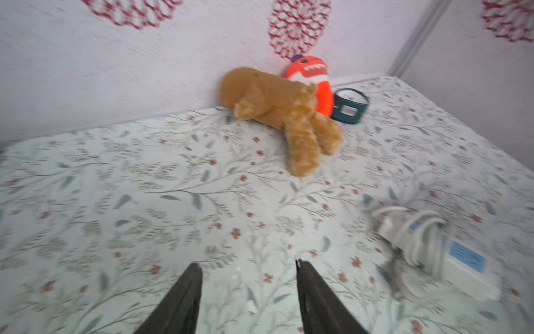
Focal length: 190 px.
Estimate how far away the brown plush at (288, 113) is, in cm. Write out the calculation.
True size ≈ 26.4 cm
Endpoints: (242, 67), (329, 154)
Apparent size = √((329 − 242)² + (154 − 67)²) = 123 px
Distance from the camera = focal length × true size ÷ apparent size = 190 × 26.4 ÷ 123 = 40.8 cm
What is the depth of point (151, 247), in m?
0.288
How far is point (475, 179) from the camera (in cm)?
40.8
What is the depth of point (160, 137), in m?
0.416
